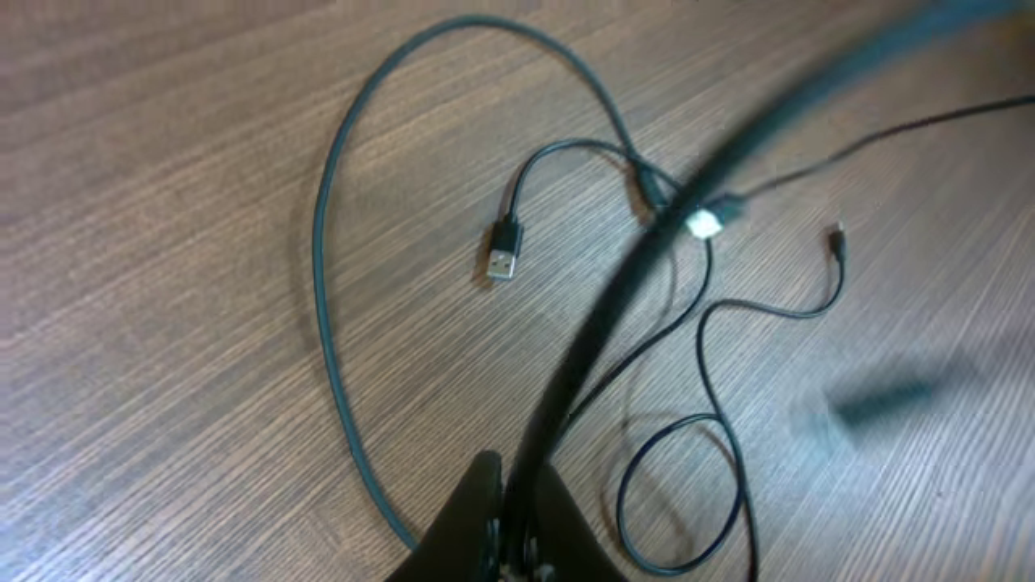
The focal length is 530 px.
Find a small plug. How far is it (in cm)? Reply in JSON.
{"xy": [505, 240], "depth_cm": 25.9}
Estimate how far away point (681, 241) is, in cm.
31.5
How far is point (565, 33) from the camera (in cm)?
31.6
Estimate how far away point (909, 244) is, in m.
0.411
